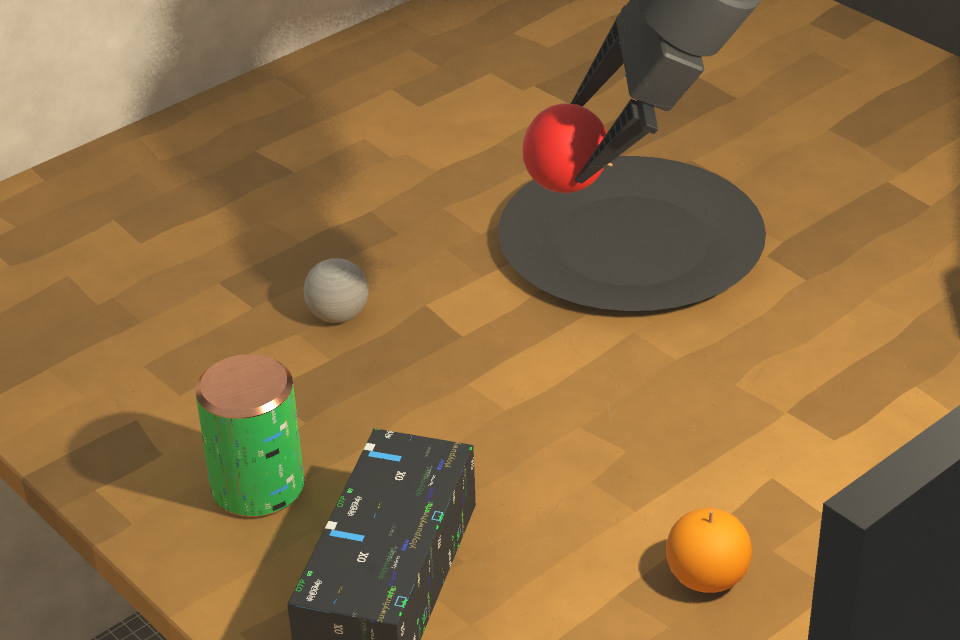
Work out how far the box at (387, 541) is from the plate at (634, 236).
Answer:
0.50 m
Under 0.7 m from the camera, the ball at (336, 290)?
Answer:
no
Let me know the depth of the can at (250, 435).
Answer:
1.43 m
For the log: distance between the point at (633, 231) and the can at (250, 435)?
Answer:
0.49 m
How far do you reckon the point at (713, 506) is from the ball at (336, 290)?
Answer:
0.38 m
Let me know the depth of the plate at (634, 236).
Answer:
1.76 m
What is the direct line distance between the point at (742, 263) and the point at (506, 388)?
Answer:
0.26 m
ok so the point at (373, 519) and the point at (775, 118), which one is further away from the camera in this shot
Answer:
the point at (775, 118)
